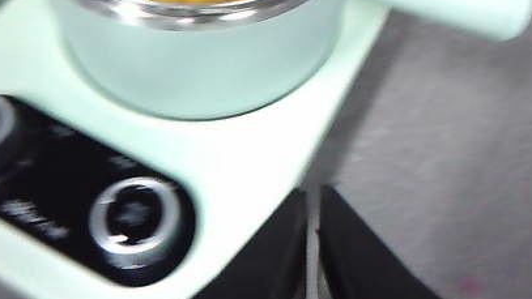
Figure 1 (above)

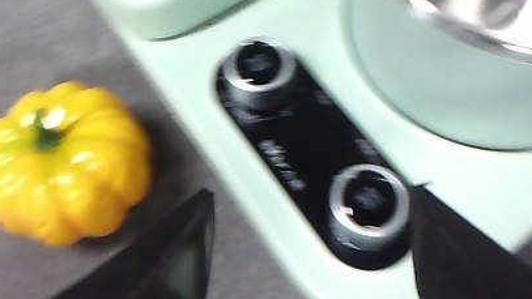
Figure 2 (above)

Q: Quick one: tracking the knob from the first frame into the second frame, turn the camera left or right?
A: right
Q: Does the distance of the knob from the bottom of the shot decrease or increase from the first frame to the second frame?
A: increase
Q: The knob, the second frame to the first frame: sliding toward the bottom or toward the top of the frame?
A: toward the bottom
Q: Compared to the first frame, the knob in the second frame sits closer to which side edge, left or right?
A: right
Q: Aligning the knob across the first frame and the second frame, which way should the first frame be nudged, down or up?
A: up
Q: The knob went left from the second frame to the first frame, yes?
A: yes
